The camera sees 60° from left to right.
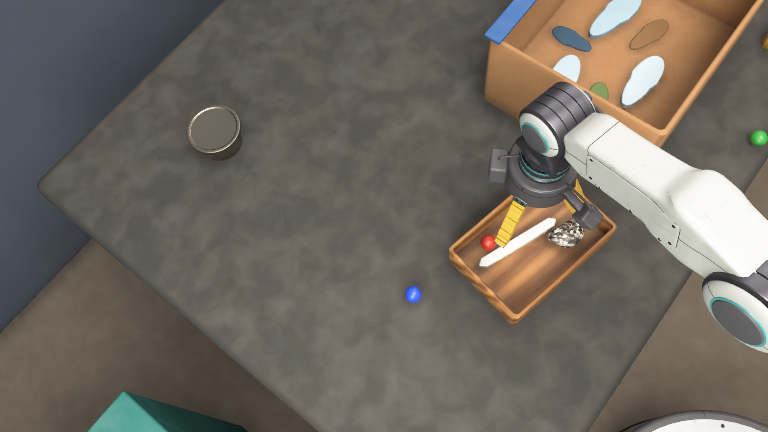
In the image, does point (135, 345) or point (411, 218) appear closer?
point (411, 218)

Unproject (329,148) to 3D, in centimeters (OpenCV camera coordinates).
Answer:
(-9.6, -11.8, 117.3)

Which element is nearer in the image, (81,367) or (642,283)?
(642,283)

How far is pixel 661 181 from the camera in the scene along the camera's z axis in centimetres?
62.4

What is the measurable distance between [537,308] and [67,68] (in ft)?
3.915

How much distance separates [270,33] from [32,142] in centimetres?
70.9

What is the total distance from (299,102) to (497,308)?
513 millimetres

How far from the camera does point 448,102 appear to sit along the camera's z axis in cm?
118.9

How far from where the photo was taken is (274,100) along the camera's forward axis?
1219 millimetres

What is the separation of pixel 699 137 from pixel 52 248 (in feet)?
5.372

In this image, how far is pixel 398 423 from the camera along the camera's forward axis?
992mm

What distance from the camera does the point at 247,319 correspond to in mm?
1069

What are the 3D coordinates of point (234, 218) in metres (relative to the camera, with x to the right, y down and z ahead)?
(-0.254, 0.004, 1.137)

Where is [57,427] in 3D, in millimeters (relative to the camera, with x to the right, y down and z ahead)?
(-867, 562, 1775)

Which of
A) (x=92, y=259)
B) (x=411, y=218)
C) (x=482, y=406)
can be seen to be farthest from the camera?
(x=92, y=259)

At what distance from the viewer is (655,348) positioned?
1731mm

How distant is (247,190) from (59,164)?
0.356m

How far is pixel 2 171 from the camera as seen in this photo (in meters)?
1.559

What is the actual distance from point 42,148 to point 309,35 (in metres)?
0.790

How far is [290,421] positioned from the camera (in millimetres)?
1734

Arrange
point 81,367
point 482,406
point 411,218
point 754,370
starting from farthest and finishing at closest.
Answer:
1. point 81,367
2. point 754,370
3. point 411,218
4. point 482,406

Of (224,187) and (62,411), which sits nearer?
(224,187)

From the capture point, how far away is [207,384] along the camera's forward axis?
1.787 metres
